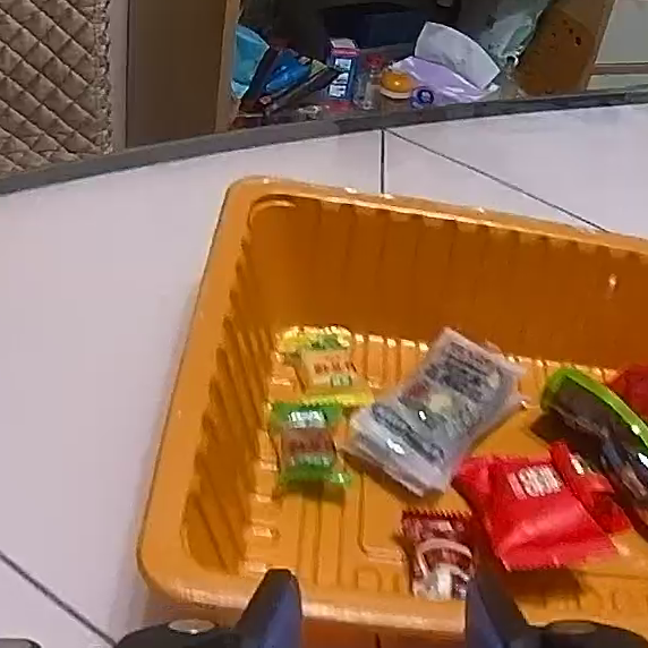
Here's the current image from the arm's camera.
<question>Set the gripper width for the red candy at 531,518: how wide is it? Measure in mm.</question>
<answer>Looks like 38 mm.</answer>
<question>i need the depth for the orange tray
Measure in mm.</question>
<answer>Somewhere near 392 mm.</answer>
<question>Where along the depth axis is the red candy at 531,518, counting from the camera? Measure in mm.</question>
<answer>I'd estimate 316 mm.</answer>
